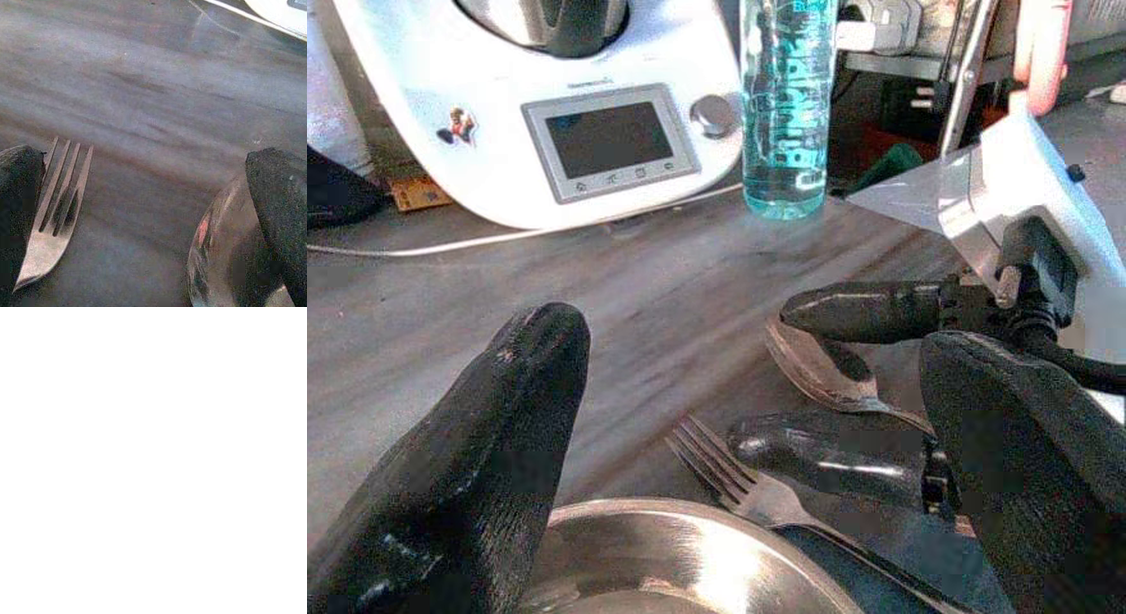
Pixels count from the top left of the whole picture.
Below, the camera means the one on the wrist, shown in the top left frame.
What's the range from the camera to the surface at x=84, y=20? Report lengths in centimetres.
Approx. 28.1 centimetres.
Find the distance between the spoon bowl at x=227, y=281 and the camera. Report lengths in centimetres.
Approx. 11.4 centimetres.
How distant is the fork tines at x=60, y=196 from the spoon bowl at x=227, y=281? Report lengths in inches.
Approx. 2.9 inches.
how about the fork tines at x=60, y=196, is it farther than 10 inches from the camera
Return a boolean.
False
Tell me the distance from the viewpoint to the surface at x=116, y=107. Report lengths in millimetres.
Approx. 188 millimetres.
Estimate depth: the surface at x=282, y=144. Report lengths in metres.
Approx. 0.182 metres.
